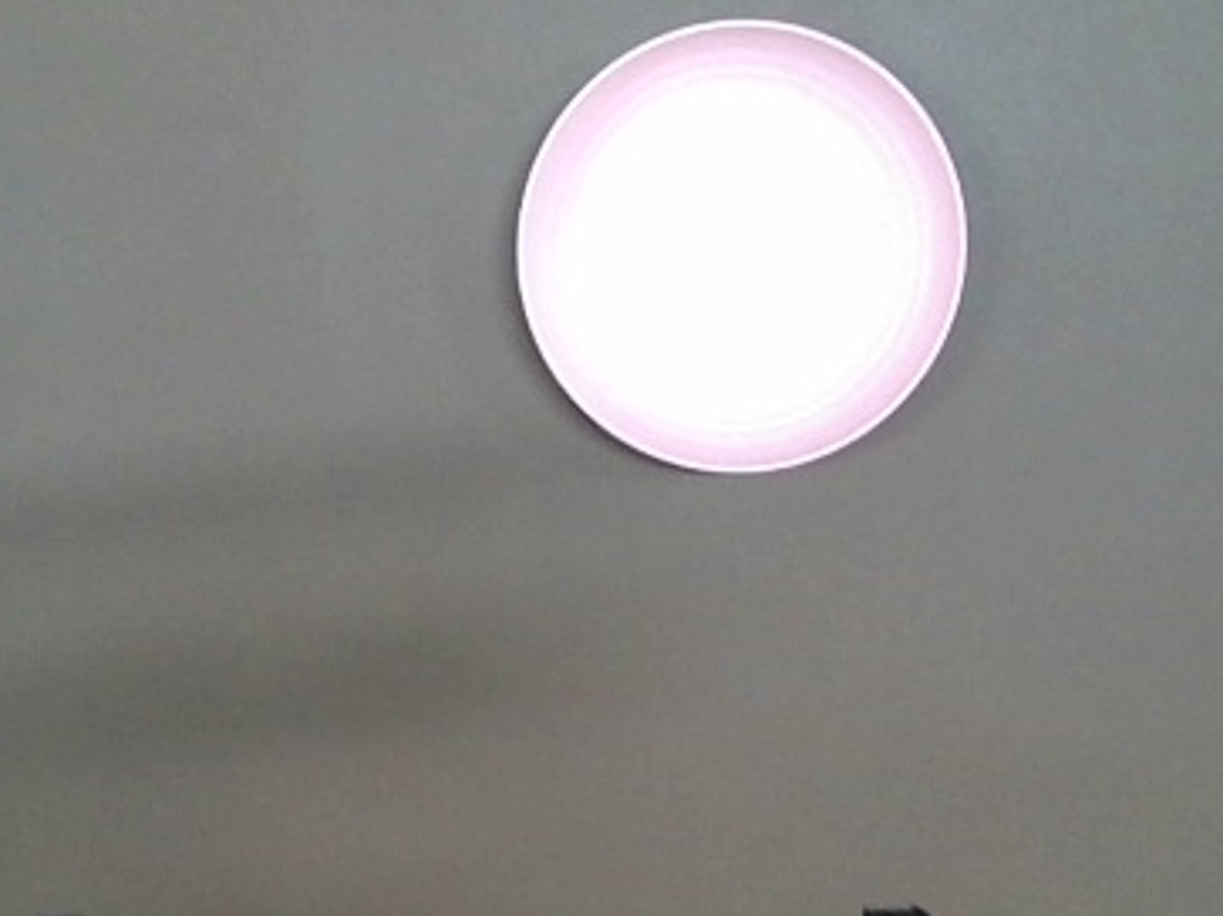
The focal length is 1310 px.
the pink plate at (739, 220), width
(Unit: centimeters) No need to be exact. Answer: 19 centimeters.
